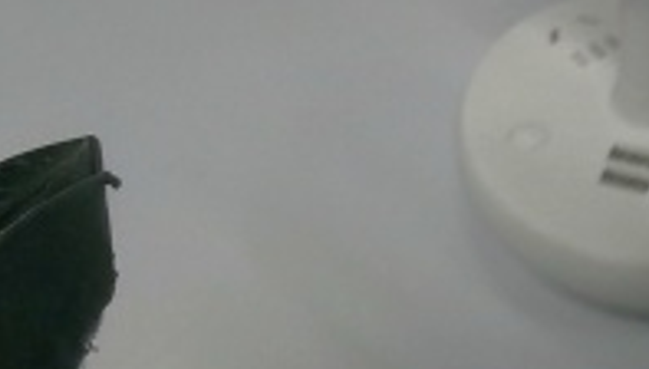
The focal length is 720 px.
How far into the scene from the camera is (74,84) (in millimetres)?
331

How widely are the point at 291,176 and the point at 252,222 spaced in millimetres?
23

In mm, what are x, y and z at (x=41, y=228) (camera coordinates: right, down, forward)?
(-29, 4, 76)

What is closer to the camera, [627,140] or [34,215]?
[34,215]

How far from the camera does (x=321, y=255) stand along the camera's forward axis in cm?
23.8

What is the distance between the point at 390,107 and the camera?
0.896 feet

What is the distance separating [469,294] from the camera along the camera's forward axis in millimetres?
215

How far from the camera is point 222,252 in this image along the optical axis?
249 millimetres

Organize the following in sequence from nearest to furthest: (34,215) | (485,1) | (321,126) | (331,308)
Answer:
(34,215)
(331,308)
(321,126)
(485,1)

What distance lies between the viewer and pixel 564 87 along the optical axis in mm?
218

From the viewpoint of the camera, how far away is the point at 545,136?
0.682 feet

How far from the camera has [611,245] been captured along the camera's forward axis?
18.1 centimetres

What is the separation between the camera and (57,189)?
79 millimetres

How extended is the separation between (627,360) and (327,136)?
0.131m

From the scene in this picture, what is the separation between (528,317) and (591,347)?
0.062 ft

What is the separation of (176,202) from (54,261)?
0.193 metres

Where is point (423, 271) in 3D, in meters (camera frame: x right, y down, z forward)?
(0.031, 0.027, 0.224)

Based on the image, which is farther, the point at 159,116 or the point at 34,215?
the point at 159,116

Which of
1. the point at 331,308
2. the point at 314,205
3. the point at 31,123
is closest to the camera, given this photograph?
the point at 331,308

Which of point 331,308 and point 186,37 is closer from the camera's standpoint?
point 331,308

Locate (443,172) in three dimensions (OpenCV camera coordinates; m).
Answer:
(0.041, -0.004, 0.247)

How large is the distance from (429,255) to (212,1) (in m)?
0.186
